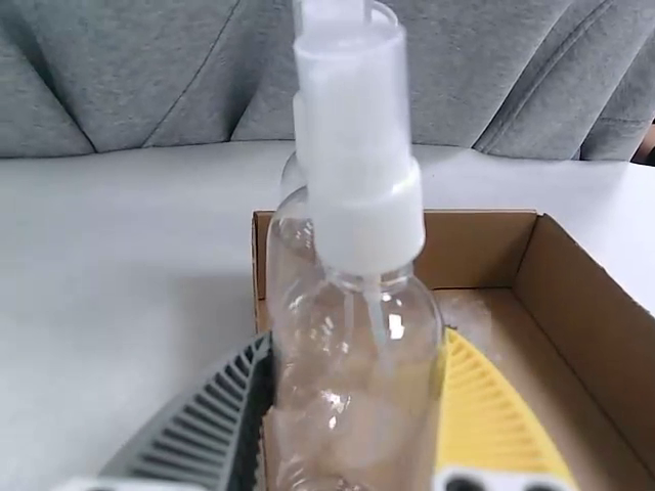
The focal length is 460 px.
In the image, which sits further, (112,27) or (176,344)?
(112,27)

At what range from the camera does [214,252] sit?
0.305 m

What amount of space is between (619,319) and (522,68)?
270mm

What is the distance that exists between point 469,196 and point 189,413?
0.330m

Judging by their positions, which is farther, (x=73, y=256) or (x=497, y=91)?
(x=497, y=91)

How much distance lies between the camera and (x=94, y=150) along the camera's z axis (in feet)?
1.323

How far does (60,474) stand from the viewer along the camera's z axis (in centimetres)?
17.5

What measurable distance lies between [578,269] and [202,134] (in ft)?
1.026

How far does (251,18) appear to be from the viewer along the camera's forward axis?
338mm

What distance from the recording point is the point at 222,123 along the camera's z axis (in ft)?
1.311

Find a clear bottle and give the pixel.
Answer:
(353,399)

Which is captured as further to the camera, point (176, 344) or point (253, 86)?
point (253, 86)

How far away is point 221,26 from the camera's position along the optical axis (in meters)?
0.339

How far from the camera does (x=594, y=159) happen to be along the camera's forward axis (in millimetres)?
452

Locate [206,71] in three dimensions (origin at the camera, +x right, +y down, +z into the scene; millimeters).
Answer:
(-95, -138, 361)

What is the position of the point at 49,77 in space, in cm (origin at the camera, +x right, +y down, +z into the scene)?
(-21.2, -13.1, 35.3)

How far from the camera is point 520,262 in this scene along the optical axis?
0.274 m

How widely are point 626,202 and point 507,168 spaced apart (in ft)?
0.326
